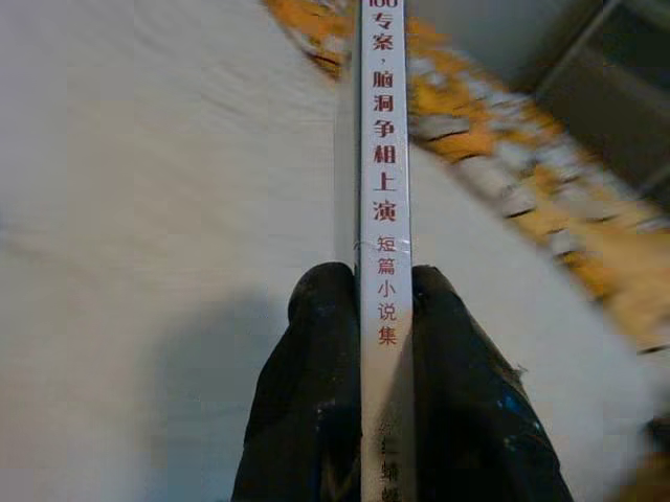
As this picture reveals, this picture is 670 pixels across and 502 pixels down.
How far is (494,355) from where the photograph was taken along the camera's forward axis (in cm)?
6.7

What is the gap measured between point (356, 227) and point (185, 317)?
27.4 centimetres

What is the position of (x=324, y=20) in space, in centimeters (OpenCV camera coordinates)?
(-3.7, -53.2, 95.7)

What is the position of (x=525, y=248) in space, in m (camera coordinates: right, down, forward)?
(0.290, -0.010, 0.670)

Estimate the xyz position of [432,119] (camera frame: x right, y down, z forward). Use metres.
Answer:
(0.159, -0.232, 0.730)

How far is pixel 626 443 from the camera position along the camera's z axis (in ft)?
1.743

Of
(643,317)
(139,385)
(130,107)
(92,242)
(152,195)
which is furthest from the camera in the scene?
(643,317)

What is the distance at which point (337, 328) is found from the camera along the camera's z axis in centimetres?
7.1

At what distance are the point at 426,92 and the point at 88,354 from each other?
87.6cm

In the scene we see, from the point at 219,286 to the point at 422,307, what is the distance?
306 millimetres

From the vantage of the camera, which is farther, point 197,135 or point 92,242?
point 197,135

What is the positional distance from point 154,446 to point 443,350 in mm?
247

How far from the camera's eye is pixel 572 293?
2.099ft

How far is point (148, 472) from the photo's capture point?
0.243 m

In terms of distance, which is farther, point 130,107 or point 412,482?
point 130,107

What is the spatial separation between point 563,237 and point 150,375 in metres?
0.649

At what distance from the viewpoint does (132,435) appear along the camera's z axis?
0.823 ft

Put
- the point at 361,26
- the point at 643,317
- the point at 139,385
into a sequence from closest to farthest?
the point at 361,26
the point at 139,385
the point at 643,317

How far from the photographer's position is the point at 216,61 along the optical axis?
0.635 m

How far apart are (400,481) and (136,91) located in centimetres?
54.4

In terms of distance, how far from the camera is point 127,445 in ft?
0.808

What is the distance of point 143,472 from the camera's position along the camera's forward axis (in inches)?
9.52

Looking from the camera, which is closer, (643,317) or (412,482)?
(412,482)
